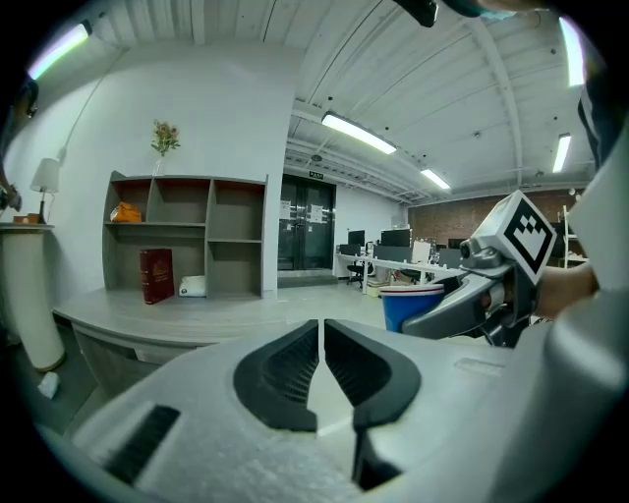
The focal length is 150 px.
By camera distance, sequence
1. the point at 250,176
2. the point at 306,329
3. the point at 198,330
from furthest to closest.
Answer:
the point at 250,176
the point at 198,330
the point at 306,329

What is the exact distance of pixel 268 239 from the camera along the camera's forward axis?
800 millimetres

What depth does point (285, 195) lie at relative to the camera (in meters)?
3.275

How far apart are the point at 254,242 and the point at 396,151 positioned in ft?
9.884

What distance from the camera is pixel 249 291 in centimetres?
76.1

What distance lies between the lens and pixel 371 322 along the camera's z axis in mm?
1779

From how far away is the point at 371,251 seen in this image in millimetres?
2833

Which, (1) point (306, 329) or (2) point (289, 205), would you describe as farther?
(2) point (289, 205)

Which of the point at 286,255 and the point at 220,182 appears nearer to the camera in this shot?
the point at 220,182

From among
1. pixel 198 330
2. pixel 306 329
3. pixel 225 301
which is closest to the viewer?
pixel 306 329

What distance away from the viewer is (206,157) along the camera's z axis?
0.620m

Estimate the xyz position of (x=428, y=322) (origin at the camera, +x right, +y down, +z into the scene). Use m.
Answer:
(0.094, 0.061, 0.100)

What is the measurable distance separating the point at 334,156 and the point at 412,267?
98.64 inches

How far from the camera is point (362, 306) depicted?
7.630 feet

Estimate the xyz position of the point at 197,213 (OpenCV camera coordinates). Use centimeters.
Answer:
(-62.4, -19.3, 64.1)

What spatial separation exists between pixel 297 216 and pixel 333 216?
3.083ft

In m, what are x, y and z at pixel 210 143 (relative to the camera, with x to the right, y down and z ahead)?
(-0.591, -0.598, 0.618)

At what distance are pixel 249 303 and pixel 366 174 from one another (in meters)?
3.860

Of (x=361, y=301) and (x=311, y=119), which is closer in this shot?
(x=311, y=119)

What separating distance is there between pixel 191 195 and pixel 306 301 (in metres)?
2.249

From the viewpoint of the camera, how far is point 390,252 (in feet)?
7.477

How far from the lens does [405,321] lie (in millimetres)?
117

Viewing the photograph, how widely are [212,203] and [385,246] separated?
2.441m
